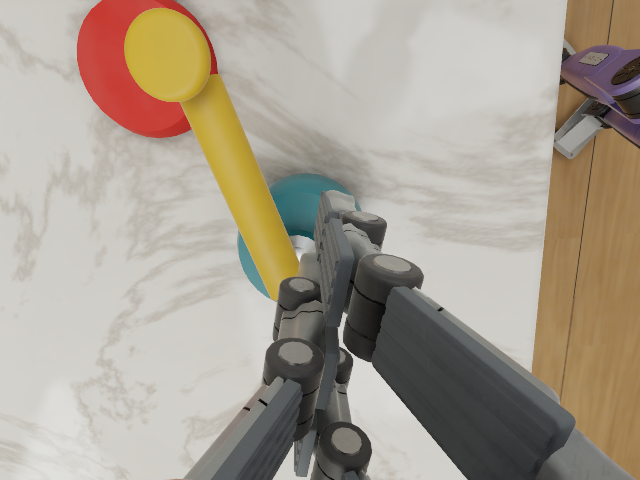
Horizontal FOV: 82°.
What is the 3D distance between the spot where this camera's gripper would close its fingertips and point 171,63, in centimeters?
11.3

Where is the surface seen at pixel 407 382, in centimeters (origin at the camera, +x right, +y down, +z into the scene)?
(1.7, 2.7, 7.1)

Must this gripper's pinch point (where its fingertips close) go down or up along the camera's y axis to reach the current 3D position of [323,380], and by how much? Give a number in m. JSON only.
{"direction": "down", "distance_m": 0.017}

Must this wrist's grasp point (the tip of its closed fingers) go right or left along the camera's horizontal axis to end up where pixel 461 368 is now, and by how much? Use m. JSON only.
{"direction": "right", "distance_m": 0.023}

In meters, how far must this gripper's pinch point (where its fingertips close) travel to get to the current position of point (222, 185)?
0.081

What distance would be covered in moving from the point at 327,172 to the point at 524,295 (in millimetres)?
204

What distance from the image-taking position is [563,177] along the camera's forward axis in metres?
1.180

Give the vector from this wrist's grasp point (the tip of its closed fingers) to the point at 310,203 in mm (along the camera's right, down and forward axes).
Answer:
(-6, -46, 109)

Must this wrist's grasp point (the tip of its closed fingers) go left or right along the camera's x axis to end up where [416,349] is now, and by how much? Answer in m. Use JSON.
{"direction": "right", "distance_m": 0.018}

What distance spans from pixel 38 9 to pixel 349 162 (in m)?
0.255

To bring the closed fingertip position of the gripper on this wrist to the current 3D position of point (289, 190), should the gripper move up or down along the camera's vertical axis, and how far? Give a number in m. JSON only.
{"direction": "up", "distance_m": 0.055}

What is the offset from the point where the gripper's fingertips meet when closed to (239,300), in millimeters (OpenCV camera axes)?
(-75, 37, 199)

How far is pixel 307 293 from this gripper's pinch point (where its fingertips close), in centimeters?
2.6

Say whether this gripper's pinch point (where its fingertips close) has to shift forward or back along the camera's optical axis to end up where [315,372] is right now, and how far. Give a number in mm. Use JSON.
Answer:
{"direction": "back", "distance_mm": 60}

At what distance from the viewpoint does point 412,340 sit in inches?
2.72

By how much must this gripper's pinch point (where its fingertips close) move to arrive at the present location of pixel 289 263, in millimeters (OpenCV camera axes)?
(-16, -7, 58)

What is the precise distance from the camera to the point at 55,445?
0.431 metres

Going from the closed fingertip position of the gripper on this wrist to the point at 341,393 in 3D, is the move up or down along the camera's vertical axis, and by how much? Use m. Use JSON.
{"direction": "down", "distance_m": 0.032}

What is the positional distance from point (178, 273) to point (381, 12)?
27.0cm

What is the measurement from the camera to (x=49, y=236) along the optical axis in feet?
1.100
